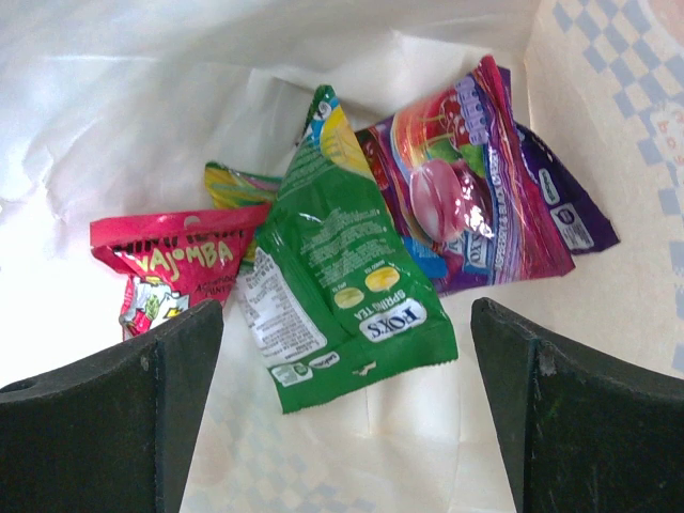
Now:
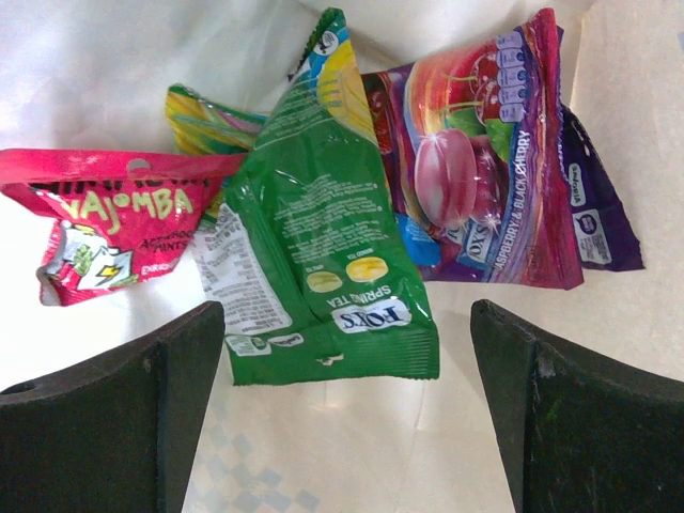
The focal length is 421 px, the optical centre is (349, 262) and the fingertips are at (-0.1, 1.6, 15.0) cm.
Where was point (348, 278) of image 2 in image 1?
[368, 290]
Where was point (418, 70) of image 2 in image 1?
[398, 118]
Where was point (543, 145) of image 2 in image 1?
[510, 158]
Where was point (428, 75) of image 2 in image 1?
[406, 121]
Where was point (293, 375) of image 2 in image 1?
[334, 392]
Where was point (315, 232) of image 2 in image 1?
[335, 257]
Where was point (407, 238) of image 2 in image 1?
[415, 256]
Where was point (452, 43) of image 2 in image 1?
[421, 93]
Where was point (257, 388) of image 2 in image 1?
[304, 414]
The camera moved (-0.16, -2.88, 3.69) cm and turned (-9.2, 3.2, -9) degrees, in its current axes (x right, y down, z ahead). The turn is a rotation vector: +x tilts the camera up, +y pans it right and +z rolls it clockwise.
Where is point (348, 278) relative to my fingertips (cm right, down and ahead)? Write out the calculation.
Match in image 1: (368, 290)
Lens distortion: small
With the camera's turn undone = (368, 290) rotated by (9.2, -3.2, 9) degrees = (345, 223)
Parallax in y = 223 - 278 = -55 px
Pixels from centre = 223 - 262 = -39 px
Depth = (focal length · move down - pixels from centre · move ahead) / parallax = (421 · (-2.88) - (-39) · 3.69) / (-55) = (-1212.48 - (-143.91)) / (-55) = -1068.57 / (-55) = 19.4 cm
Right of the camera = (x - centre x) · depth / focal length = (348 - 349) · 19.4 / 421 = 0.0 cm
Down from the camera = (y - centre y) · depth / focal length = (278 - 262) · 19.4 / 421 = 0.7 cm
Offset = (right, down, depth) - fingertips = (0.0, 0.7, 19.4) - (-0.1, 1.6, 15.0) = (0.1, -0.9, 4.4) cm
Would closing now pinch that exact spot? no
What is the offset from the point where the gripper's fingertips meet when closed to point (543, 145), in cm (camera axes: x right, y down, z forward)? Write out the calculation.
Match in image 1: (510, 158)
Lens distortion: small
With the camera's turn undone = (510, 158) rotated by (9.2, -3.2, 9) degrees = (511, 112)
Parallax in y = 112 - 145 = -33 px
Pixels from centre = 112 - 262 = -150 px
Depth = (focal length · move down - pixels from centre · move ahead) / parallax = (421 · (-2.88) - (-150) · 3.69) / (-33) = (-1212.48 - (-553.5)) / (-33) = -658.98 / (-33) = 20.0 cm
Right of the camera = (x - centre x) · depth / focal length = (543 - 349) · 20.0 / 421 = 9.2 cm
Down from the camera = (y - centre y) · depth / focal length = (145 - 262) · 20.0 / 421 = -5.6 cm
Offset = (right, down, depth) - fingertips = (9.2, -5.6, 20.0) - (-0.1, 1.6, 15.0) = (9.3, -7.2, 5.0) cm
Would closing now pinch that exact spot? no
